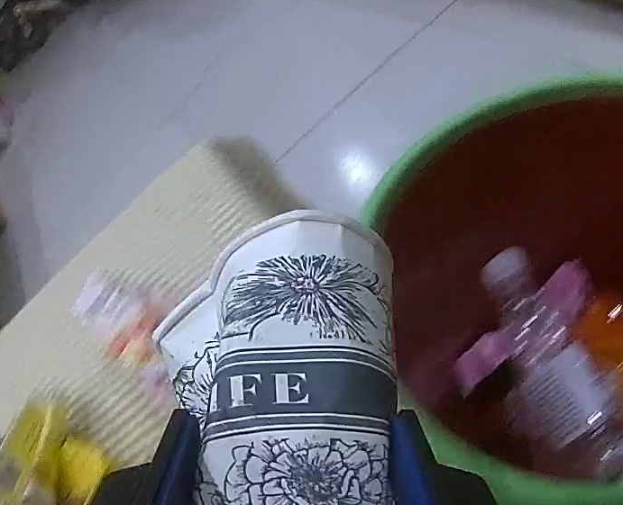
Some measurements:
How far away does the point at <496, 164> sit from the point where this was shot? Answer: around 34.0 centimetres
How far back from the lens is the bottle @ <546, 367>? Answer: around 33.5 centimetres
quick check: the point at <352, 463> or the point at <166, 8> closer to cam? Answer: the point at <352, 463>
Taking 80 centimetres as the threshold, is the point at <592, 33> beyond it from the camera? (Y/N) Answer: Y
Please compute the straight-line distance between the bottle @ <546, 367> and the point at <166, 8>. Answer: around 260.7 centimetres
